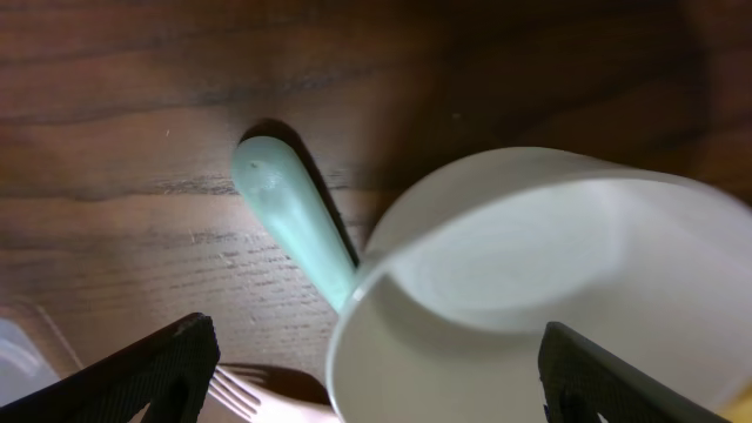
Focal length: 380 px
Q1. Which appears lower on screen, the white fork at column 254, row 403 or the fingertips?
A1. In the photo, the white fork at column 254, row 403 appears lower than the fingertips.

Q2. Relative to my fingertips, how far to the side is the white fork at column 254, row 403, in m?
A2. From here, 0.053 m left.

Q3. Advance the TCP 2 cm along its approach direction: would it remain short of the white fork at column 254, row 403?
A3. Yep.

